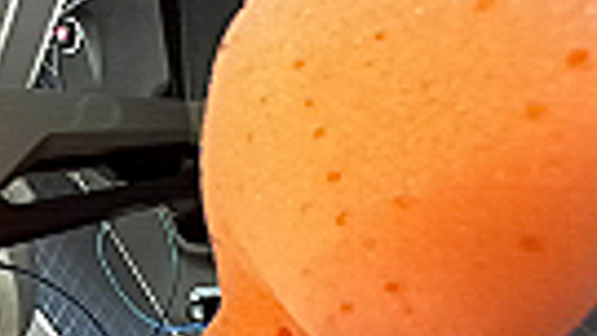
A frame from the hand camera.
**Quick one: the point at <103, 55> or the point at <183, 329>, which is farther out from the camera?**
the point at <103, 55>

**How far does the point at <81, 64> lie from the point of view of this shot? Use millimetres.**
~593 mm

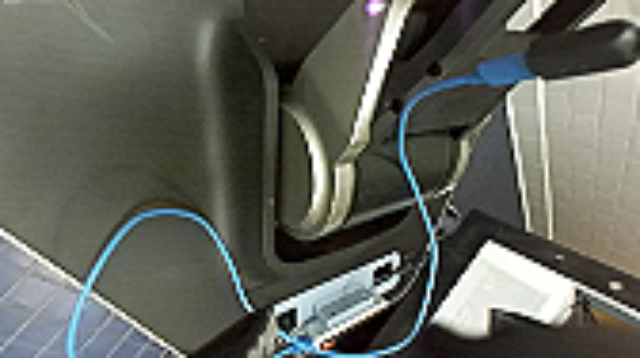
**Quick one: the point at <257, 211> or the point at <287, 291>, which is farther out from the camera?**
the point at <287, 291>

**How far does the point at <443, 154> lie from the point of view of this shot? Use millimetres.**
~303 mm

